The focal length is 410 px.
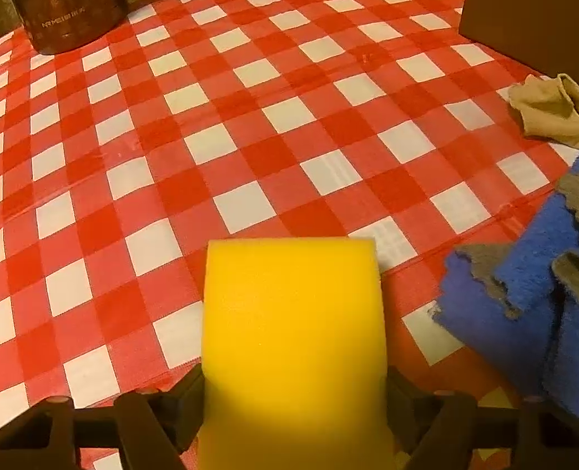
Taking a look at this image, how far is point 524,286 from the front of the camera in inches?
6.57

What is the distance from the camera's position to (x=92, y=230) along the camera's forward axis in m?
0.224

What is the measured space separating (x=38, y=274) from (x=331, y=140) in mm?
192

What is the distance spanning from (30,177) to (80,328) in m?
0.131

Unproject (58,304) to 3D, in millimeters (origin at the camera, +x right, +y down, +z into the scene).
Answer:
(-127, 35, 200)

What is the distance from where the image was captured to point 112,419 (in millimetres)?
85

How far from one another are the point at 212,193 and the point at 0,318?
148 mm

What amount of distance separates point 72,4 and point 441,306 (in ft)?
1.263

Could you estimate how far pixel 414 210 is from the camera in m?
0.218

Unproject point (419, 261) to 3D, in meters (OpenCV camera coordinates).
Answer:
(0.066, 0.013, 0.203)

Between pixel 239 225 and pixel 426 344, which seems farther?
pixel 239 225

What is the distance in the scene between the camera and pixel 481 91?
0.264m

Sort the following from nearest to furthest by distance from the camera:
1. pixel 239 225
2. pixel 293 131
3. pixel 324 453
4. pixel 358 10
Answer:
pixel 324 453 → pixel 239 225 → pixel 293 131 → pixel 358 10

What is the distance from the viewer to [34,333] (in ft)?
0.626

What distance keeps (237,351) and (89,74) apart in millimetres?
291

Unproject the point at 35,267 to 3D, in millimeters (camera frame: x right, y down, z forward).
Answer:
(-151, 16, 213)

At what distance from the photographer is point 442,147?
239 millimetres

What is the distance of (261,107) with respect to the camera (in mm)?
266

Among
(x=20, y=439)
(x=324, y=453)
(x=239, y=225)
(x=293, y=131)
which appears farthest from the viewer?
(x=293, y=131)

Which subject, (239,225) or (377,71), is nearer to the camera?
(239,225)

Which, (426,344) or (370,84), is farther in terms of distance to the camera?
(370,84)

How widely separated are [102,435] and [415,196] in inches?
7.63

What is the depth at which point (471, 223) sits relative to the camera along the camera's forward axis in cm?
21.2
